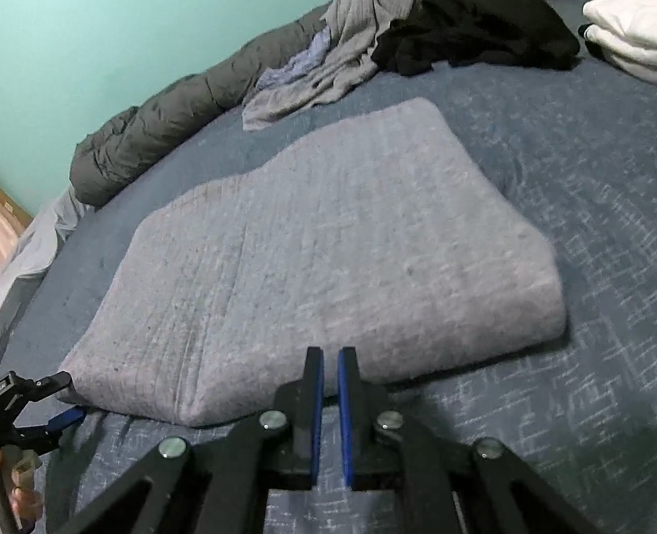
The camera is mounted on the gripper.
Prompt: Of the surface at (573, 210) and the surface at (546, 51), which lies nearer to the camera? Tell me briefly.
Response: The surface at (573, 210), it seems.

Prompt: Need depth of the surface at (96, 265) from the camera. I need it in meters. Tell me briefly.
Response: Roughly 0.559 metres.

Prompt: the surface at (67, 413) vs the surface at (511, 56), which is further away
Tell me briefly.
Response: I think the surface at (511, 56).

Prompt: What's the camera's distance to the surface at (400, 220) in meters? Tell me briefly.
Response: Its depth is about 0.198 metres.

Prompt: distance camera the surface at (124, 330)
I need it in meters. Tell me briefly.
Response: Estimated at 0.279 metres.

